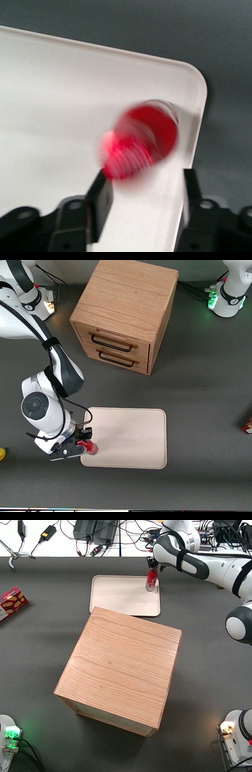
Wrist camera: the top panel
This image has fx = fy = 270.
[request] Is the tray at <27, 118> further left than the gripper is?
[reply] yes
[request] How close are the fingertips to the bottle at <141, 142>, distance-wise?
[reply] approximately 3.1 cm
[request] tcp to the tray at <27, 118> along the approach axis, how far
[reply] approximately 16.4 cm
